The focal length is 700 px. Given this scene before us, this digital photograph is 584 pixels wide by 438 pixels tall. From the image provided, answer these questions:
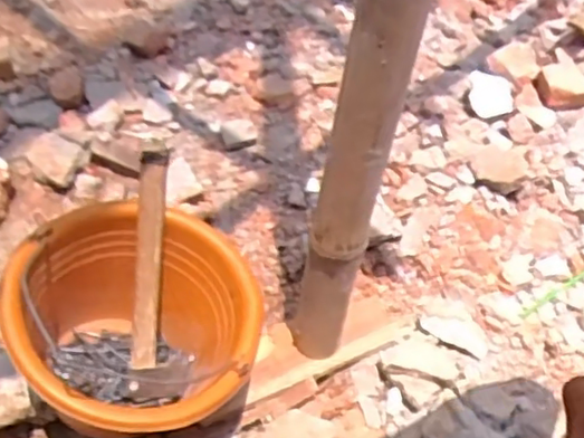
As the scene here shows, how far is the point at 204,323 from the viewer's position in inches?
30.00

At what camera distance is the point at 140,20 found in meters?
1.35

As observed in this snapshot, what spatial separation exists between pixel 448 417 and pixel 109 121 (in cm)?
68.3

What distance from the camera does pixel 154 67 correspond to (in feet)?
4.14

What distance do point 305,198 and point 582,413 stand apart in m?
0.74

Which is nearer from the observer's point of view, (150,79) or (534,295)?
(534,295)

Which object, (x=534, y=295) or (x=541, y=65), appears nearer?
(x=534, y=295)

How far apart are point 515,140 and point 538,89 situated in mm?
164

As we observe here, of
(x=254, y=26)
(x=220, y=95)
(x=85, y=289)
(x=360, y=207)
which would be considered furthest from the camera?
(x=254, y=26)

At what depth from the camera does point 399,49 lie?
0.56m

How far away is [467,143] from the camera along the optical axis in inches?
46.49

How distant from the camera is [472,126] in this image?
122.8 cm

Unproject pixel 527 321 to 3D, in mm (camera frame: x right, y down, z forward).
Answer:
(316, 137, 944)

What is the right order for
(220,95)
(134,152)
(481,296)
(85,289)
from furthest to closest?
(220,95) → (134,152) → (481,296) → (85,289)

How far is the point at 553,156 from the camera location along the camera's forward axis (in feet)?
3.92

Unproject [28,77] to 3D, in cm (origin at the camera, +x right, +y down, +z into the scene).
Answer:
(-45.7, -24.5, 122.2)

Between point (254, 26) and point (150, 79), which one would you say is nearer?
point (150, 79)

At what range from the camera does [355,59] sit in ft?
1.93

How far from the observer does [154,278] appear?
767mm

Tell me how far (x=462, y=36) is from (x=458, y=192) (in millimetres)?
458

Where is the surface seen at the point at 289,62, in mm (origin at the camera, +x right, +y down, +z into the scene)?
(-4, -290, 1302)

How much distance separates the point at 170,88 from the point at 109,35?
0.20 m

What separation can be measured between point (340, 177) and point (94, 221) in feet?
0.91
